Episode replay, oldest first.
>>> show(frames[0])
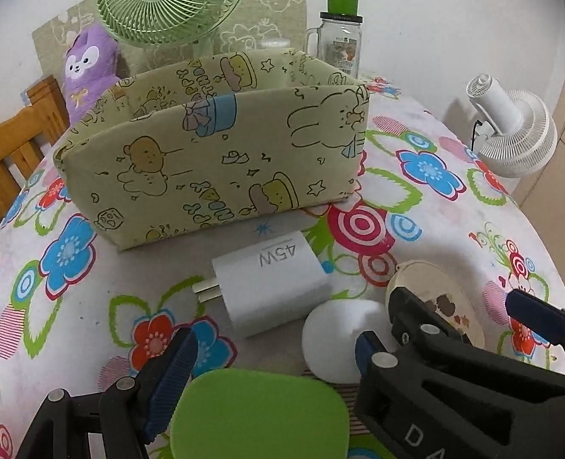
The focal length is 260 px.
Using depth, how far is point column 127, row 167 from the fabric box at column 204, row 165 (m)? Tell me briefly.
Straight line: 0.044 m.
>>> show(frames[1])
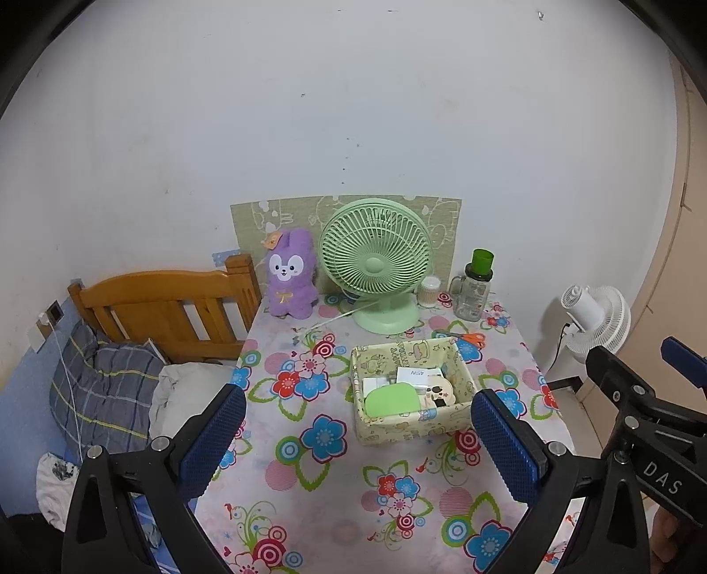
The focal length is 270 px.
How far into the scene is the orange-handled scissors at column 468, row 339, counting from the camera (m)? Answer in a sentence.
It's roughly 0.625 m from the lens.
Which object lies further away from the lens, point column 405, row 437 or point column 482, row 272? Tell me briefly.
Probably point column 482, row 272.
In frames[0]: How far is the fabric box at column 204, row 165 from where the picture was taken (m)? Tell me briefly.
Roughly 0.142 m from the viewpoint.
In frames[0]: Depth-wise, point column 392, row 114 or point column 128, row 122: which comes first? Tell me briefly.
Going with point column 128, row 122.
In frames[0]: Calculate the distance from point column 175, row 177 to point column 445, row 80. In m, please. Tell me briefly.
Around 0.766 m, point to point.
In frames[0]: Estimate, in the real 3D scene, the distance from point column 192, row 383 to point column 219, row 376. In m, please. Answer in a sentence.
My estimate is 0.016 m.
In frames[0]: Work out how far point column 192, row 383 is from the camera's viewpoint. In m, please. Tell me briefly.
0.112 m from the camera.
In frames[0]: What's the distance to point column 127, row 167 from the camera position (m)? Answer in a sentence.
The camera is 0.124 m from point column 127, row 167.
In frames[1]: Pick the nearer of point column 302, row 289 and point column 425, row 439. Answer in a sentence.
Point column 425, row 439 is nearer the lens.
